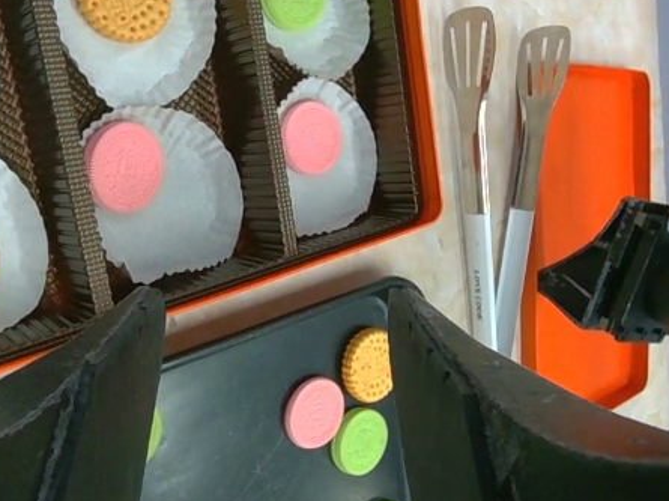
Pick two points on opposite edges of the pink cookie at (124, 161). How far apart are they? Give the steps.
True span ≈ 4.3 cm
Opposite edges: (124, 121), (124, 211)
Span in pixels = 211 − 121 = 90 px
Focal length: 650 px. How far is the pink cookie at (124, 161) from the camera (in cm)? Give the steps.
Distance = focal length × true span / span in pixels = 650 × 4.3 / 90 = 31.1 cm
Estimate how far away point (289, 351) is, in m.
0.401
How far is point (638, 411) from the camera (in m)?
0.689
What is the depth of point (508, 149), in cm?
52.7
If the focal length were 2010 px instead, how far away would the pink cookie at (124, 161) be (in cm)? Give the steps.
Distance = focal length × true span / span in pixels = 2010 × 4.3 / 90 = 96.0 cm
